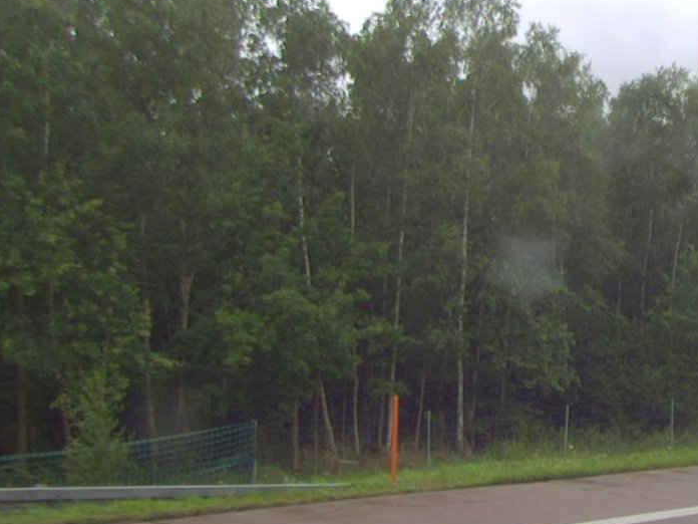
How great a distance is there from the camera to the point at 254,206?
1085 inches

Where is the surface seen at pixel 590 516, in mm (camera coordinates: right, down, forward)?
(2283, 2319, 9124)

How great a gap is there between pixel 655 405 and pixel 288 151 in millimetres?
14943

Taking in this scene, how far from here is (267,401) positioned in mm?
33298

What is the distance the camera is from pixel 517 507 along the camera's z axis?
983cm

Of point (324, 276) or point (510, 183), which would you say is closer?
point (324, 276)

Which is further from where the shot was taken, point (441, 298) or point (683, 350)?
point (683, 350)

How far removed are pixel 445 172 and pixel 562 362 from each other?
23.9 ft

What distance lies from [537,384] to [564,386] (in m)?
3.84

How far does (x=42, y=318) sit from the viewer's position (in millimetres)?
24041

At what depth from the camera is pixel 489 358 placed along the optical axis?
113 feet

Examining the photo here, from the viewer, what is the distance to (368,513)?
956cm

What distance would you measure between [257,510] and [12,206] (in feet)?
62.9

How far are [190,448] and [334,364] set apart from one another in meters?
4.58

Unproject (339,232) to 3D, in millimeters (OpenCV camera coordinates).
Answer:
(-181, -759, 27834)

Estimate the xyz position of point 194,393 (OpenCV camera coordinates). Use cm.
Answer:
(-398, 332, 2695)

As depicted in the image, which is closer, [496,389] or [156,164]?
[156,164]

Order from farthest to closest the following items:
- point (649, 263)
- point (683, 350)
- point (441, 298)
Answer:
1. point (649, 263)
2. point (683, 350)
3. point (441, 298)

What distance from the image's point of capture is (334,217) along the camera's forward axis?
30776mm

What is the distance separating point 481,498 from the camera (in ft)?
34.6

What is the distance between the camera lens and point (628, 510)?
31.0 ft

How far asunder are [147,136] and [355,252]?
6607 mm

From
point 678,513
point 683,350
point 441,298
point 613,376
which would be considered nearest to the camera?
point 678,513
